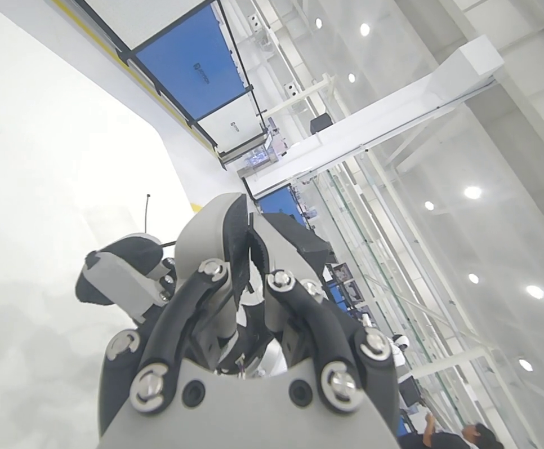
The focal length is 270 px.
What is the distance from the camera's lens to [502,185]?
320.4 centimetres

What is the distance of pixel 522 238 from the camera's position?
3.25m

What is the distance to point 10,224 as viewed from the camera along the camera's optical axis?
0.695 ft

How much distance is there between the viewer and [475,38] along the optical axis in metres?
2.55

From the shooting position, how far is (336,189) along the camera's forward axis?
5.48 m

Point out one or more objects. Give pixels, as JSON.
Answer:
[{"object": "zip tie", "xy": [147, 213]}]

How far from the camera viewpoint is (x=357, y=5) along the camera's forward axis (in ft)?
12.46

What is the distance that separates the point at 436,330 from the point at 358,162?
342.4 cm

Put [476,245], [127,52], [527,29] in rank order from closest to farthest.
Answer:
1. [127,52]
2. [527,29]
3. [476,245]

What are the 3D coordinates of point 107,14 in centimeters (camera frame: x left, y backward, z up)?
(118.7, -164.8, 151.9)

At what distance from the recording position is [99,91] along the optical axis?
1.456ft

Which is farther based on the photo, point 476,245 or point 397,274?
point 397,274

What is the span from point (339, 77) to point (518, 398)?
6.12 meters

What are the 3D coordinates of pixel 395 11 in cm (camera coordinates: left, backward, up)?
(-157.6, -327.7, 273.8)

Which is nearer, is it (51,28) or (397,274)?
(51,28)

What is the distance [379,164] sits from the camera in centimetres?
493.7

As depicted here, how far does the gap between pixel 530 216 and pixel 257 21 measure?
215.96 inches

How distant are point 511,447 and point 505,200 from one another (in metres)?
4.41
